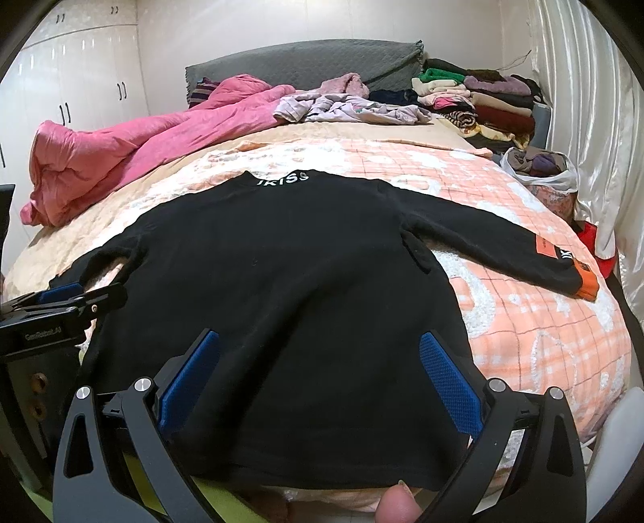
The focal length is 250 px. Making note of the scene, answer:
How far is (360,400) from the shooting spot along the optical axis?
159 millimetres

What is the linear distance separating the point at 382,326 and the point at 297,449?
122 mm

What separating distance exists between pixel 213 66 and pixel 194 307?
2.462 m

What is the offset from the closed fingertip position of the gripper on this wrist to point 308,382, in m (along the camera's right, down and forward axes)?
(-0.010, 0.054, 0.045)

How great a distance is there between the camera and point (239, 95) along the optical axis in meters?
1.430

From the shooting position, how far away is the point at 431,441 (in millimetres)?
127

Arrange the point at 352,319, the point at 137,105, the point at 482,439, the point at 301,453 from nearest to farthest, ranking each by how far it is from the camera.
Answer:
1. the point at 482,439
2. the point at 301,453
3. the point at 352,319
4. the point at 137,105

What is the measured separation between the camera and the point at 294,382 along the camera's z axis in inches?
6.88

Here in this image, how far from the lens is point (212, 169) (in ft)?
1.838

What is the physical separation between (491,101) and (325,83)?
4.033 feet

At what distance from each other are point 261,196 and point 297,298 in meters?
0.227

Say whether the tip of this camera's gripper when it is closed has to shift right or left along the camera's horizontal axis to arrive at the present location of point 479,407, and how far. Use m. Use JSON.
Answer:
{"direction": "right", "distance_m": 0.049}

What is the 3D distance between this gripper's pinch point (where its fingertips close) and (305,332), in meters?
0.080

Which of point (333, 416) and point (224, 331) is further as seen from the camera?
point (224, 331)

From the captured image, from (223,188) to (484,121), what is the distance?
5.751 feet

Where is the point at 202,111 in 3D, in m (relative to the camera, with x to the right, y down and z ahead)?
(-0.768, -1.001, 1.252)

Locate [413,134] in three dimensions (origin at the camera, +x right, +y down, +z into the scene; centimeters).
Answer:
(34.1, -47.9, 77.1)

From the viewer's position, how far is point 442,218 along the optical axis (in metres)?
0.306

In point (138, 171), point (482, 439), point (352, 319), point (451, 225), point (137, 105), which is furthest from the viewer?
point (137, 105)

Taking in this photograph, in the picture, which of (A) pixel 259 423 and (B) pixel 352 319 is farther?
(B) pixel 352 319

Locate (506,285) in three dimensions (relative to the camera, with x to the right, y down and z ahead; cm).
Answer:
(21.5, 2.5, 22.4)

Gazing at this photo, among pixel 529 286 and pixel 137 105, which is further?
pixel 137 105

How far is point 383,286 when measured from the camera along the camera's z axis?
23.4 centimetres

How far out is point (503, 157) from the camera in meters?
1.134

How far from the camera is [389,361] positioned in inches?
7.06

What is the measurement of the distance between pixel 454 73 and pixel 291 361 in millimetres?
2025

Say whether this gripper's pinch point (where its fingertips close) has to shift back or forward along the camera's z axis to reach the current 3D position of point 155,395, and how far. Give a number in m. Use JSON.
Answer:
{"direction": "back", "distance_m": 0.070}
